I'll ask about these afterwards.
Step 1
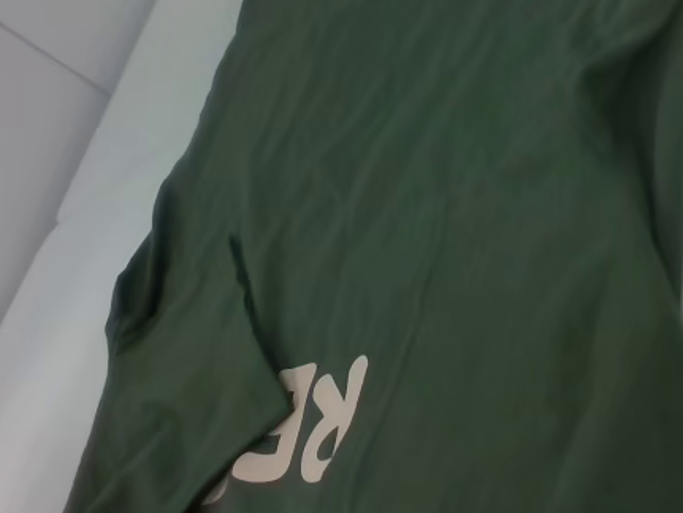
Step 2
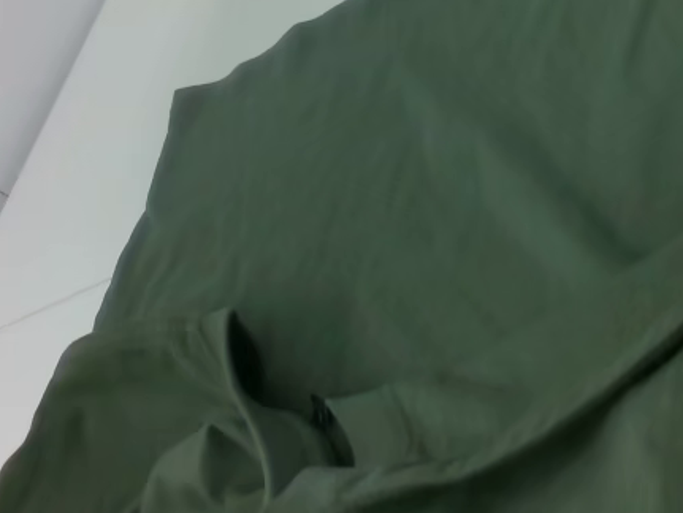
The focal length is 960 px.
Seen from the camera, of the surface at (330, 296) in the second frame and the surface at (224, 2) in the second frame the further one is the surface at (224, 2) in the second frame.
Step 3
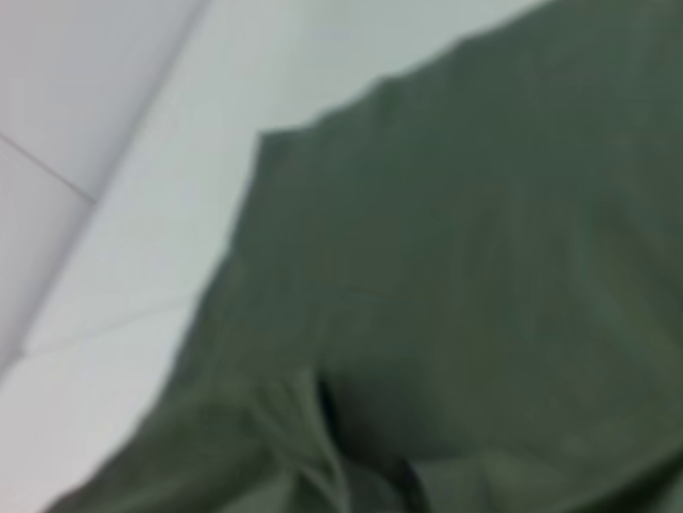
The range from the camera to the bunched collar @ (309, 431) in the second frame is 393 millimetres.
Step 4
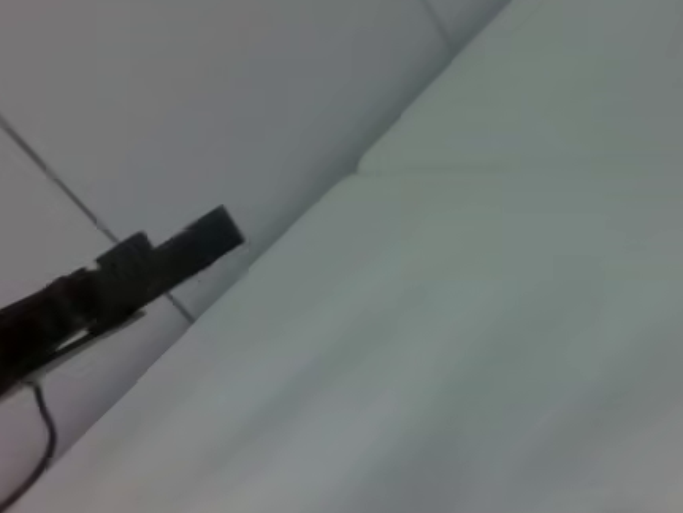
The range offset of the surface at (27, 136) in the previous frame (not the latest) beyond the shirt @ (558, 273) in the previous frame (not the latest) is 601 millimetres.
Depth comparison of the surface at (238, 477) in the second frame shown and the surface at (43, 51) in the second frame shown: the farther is the surface at (43, 51) in the second frame shown.
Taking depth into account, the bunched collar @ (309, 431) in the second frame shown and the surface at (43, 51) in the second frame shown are 781 millimetres apart.
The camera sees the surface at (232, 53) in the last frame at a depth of 899 millimetres.
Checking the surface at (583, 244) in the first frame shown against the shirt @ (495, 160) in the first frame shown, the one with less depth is the surface at (583, 244) in the first frame shown.
